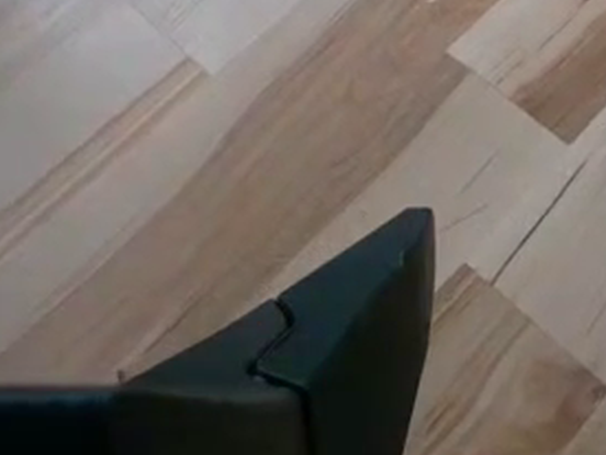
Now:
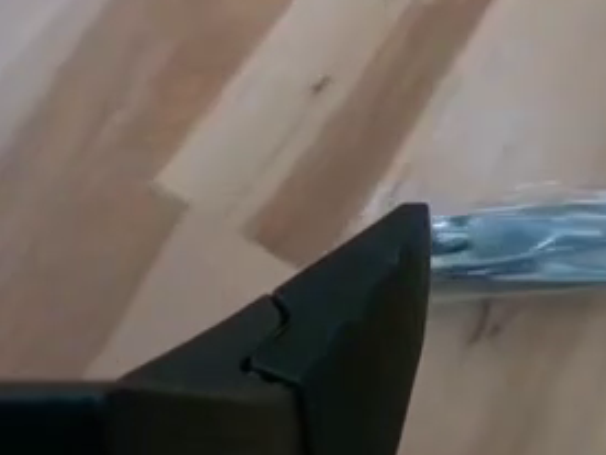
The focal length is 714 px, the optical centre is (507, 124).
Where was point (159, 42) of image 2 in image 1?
out of view
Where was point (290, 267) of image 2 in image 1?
[548, 130]
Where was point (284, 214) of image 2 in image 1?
[548, 88]
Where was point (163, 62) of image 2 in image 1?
out of view
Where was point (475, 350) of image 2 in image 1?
out of view
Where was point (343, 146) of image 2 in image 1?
[605, 41]
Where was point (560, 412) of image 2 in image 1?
out of view
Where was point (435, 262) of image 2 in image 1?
out of view
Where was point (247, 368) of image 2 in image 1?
on the gripper
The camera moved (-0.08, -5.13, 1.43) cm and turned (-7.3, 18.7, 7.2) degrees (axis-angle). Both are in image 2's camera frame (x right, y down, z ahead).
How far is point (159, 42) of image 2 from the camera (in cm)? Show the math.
In image 1: out of view, so can't triangulate
Estimated depth: about 17.2 cm
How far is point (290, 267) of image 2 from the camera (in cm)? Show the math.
In image 1: (548, 130)
Lens distortion: small
Corrected for the turn = (548, 130) rotated by (7.3, -18.7, -7.2) degrees = (304, 46)
Disparity in y = 46 - 267 = -221 px
Pixels from centre = 46 - 124 = -78 px
Depth = (focal length * move down - pixels from centre * move ahead) / disparity = (714 * (-5.13) - (-78) * 1.43) / (-221) = (-3662.82 - (-111.54)) / (-221) = -3551.28 / (-221) = 16.1 cm
